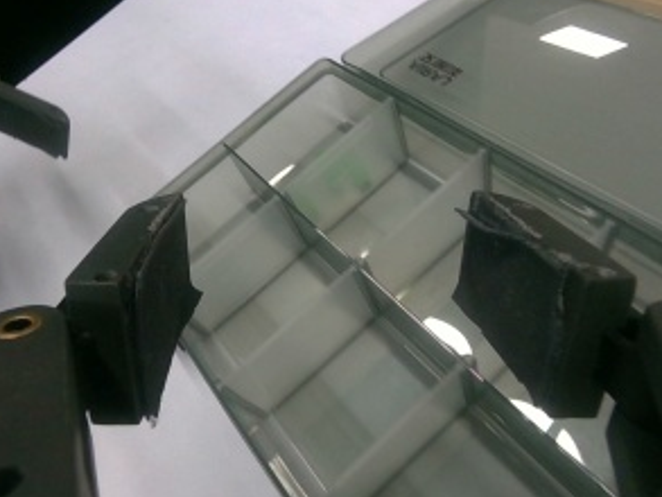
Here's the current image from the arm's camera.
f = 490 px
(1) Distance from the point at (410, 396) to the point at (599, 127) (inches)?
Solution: around 5.6 in
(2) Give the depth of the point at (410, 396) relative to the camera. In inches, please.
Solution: around 7.3 in
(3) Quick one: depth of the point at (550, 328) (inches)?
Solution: around 3.1 in
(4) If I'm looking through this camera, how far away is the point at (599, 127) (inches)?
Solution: around 8.7 in
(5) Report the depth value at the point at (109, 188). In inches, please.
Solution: around 11.7 in
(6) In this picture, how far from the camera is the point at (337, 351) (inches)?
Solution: around 7.9 in
